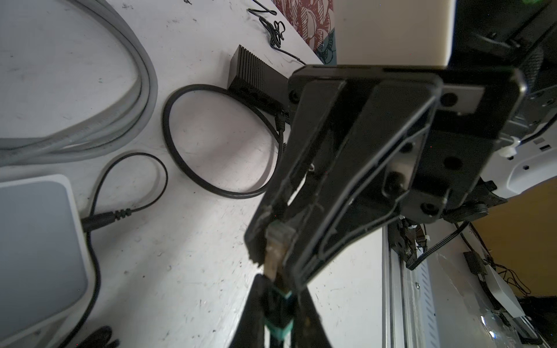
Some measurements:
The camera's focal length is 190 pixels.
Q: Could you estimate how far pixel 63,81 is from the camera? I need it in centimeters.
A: 15.1 centimeters
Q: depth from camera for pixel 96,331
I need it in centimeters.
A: 10.3 centimeters
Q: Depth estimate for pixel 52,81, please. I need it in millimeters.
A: 147 millimeters
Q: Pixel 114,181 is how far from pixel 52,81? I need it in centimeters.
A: 8.6 centimeters
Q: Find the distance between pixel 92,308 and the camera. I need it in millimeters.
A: 103 millimeters
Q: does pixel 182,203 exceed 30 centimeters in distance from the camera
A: no
